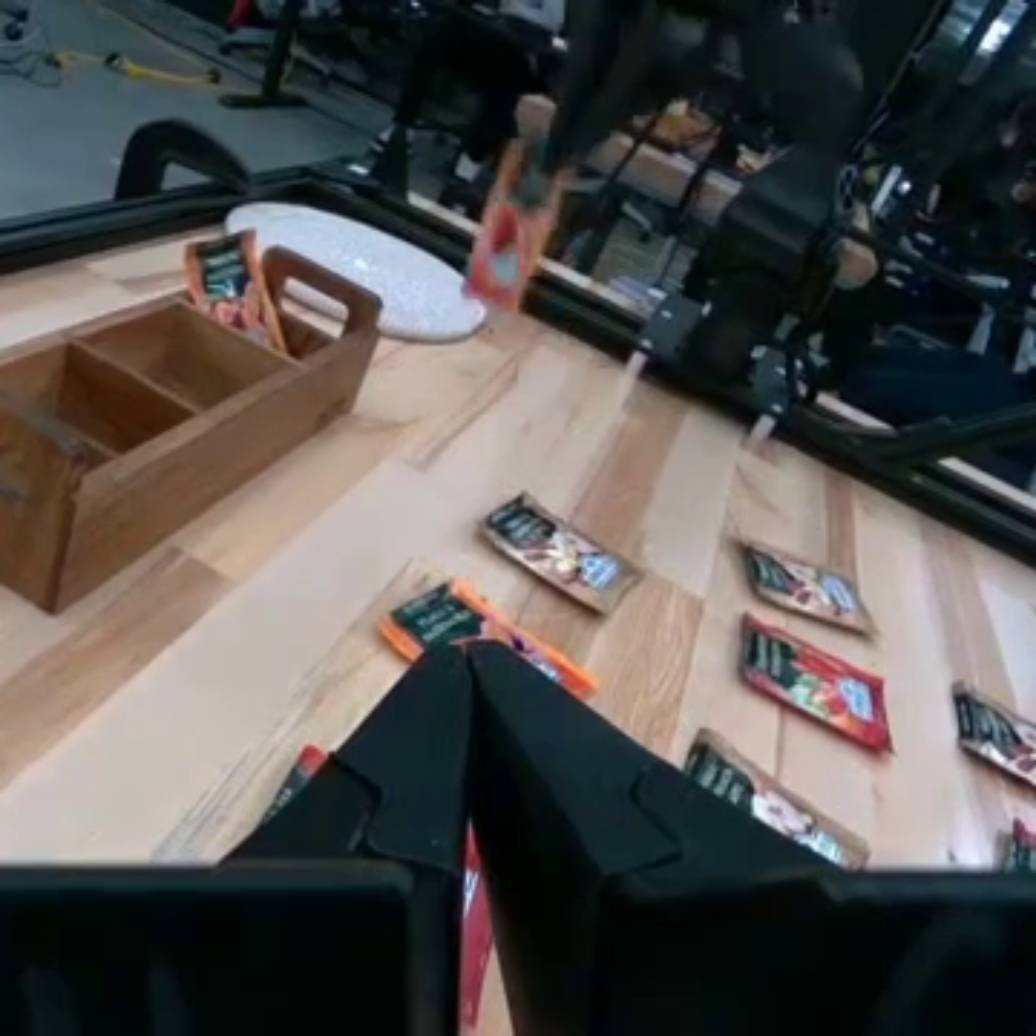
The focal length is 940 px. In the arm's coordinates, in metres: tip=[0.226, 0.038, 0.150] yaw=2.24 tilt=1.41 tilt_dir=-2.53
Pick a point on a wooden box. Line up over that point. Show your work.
Wooden box: at (76, 441)
Spot straight below the gripper: below the image
Offset right in the image ≈ -0.082 m
Offset up in the image ≈ 0.173 m
Image right, in the arm's axes = (cos(yaw), sin(yaw)) = (cos(2.24), sin(2.24)) = (-0.620, 0.784)
Image up, in the arm's axes = (-sin(yaw), cos(yaw)) = (-0.784, -0.620)
Move = offset right × image right + offset up × image up = -0.082 × (-0.620, 0.784) + 0.173 × (-0.784, -0.620) = (-0.085, -0.172) m
New position = tip + move = (0.226, 0.038) + (-0.085, -0.172) = (0.141, -0.134) m
Length of the move = √((-0.085)² + (-0.172)²) = 0.192 m
Lined up before the move (within 0.02 m)? 0.192 ≥ 0.02, so no
